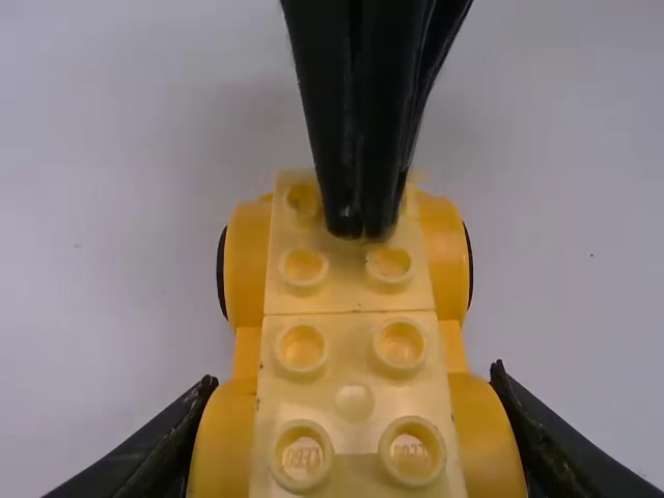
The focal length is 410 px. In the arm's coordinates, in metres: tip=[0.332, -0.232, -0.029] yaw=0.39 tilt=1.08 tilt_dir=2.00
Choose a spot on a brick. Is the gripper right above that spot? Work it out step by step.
Brick: at (347, 287)
Going straight down, the gripper lands at: (342, 399)
Error right in the picture ≈ 0.003 m
Error up in the picture ≈ 0.013 m
Picture right, in the arm's axes = (cos(yaw), sin(yaw)) = (cos(0.39), sin(0.39)) = (0.925, 0.380)
Picture up, in the arm's axes = (-sin(yaw), cos(yaw)) = (-0.380, 0.925)
Move = error right × picture right + error up × picture up = 0.003 × (0.925, 0.380) + 0.013 × (-0.380, 0.925) = (-0.002, 0.013) m
New position = tip + move = (0.332, -0.232) + (-0.002, 0.013) = (0.330, -0.219) m
Distance to move = √((-0.002)² + 0.013²) = 0.013 m
Lined up (within 0.02 m)? 0.013 < 0.02, so yes
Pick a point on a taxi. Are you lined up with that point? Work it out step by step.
Taxi: at (247, 260)
Going straight down, the gripper lands at: (342, 399)
Error right in the picture ≈ -0.020 m
Error up in the picture ≈ 0.025 m
Picture right, in the arm's axes = (cos(yaw), sin(yaw)) = (cos(0.39), sin(0.39)) = (0.925, 0.380)
Picture up, in the arm's axes = (-sin(yaw), cos(yaw)) = (-0.380, 0.925)
Move = error right × picture right + error up × picture up = -0.020 × (0.925, 0.380) + 0.025 × (-0.380, 0.925) = (-0.028, 0.016) m
New position = tip + move = (0.332, -0.232) + (-0.028, 0.016) = (0.304, -0.216) m
Distance to move = √((-0.028)² + 0.016²) = 0.032 m
Lined up (within 0.02 m)? 0.032 ≥ 0.02, so no
